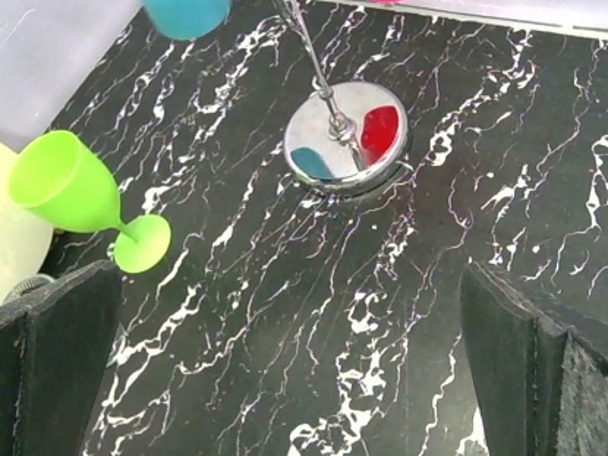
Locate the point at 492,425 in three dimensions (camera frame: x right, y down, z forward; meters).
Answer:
(0.041, 0.042, 0.124)

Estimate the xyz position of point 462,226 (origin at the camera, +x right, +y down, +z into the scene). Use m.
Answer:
(0.152, -0.002, 0.550)

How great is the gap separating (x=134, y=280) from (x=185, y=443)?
0.189m

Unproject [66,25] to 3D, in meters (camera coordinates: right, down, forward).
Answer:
(-0.353, -0.301, 0.852)

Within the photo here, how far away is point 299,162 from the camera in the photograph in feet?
2.061

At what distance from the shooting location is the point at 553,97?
581 millimetres

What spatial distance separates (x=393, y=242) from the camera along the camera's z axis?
0.567m

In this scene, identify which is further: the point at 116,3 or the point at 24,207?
the point at 116,3

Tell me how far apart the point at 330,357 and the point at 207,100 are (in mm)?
391

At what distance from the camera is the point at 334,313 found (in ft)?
1.815

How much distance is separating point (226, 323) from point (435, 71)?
36.3 centimetres

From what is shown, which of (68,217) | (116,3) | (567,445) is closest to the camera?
(567,445)

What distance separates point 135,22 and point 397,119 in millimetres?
508

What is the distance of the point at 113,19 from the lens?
0.901 meters

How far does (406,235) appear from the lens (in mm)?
565

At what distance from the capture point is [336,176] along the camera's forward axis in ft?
1.976

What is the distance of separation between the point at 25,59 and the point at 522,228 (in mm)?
707

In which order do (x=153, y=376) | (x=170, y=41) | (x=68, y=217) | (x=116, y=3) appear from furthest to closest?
(x=116, y=3) > (x=170, y=41) > (x=153, y=376) > (x=68, y=217)

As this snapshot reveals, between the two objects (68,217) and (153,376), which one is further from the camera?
(153,376)

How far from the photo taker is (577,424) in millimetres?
86

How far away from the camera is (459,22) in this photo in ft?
2.202

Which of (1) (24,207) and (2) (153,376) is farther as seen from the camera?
(2) (153,376)

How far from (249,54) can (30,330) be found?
71.5cm
